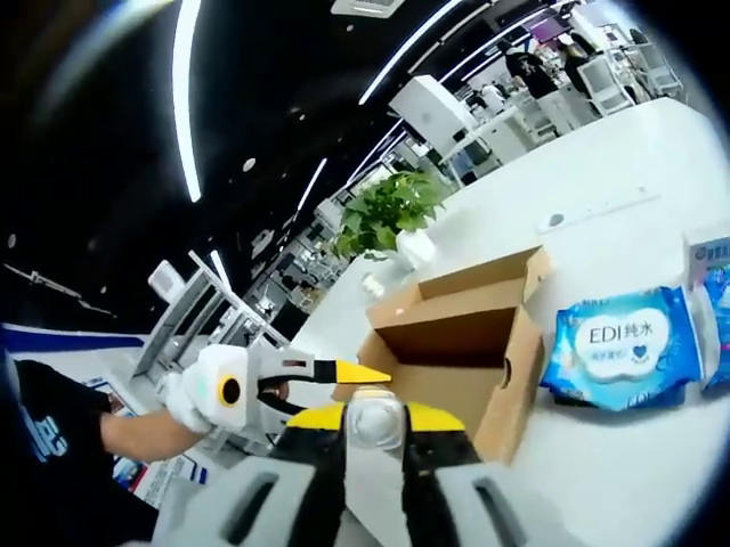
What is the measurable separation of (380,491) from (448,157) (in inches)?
150.70

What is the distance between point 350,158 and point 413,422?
664.9cm

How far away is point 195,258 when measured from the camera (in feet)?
5.723

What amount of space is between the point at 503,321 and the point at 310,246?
6391 millimetres

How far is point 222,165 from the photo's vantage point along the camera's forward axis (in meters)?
2.294

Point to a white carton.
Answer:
[712,253]

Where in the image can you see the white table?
[593, 228]

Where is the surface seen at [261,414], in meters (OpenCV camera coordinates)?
(-0.110, 0.118, 0.194)

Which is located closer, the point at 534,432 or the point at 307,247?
the point at 534,432

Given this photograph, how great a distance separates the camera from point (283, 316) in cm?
270.9

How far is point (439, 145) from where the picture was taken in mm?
4629

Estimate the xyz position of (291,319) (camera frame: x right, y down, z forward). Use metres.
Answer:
(-1.003, 0.320, 2.751)

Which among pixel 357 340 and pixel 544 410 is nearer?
pixel 544 410

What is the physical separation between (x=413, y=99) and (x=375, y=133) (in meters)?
1.545

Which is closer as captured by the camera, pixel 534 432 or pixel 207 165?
pixel 534 432

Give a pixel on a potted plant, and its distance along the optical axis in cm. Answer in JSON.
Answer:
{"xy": [394, 207], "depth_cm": 65.6}

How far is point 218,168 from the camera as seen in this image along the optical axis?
224.6 cm

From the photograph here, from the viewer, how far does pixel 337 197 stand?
614.3 cm

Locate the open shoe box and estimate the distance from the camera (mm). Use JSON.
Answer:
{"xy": [456, 342], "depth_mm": 324}

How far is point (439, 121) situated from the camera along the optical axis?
4194 mm

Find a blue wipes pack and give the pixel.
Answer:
(622,342)

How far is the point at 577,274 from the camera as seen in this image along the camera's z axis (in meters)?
0.255
